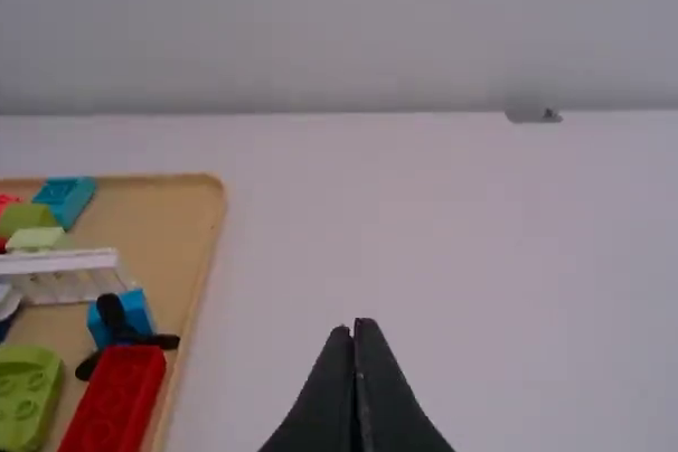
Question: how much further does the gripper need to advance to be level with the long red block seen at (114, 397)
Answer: 8.8 cm.

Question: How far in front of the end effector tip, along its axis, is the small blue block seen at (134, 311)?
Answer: 13.2 cm more.

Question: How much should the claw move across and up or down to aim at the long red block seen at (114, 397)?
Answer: Needs 12.8 cm left and 13.0 cm down to point at the long red block seen at (114, 397).

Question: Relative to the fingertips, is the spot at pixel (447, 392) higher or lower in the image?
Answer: The spot at pixel (447, 392) is lower in the image.

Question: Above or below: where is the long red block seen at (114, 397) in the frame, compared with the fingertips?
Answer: The long red block seen at (114, 397) appears below the fingertips in the frame.

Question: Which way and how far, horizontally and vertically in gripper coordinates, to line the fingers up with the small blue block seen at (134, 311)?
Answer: To line the gripper up with the small blue block seen at (134, 311) in its own frame, it should move 13.2 cm left and 11.0 cm down.

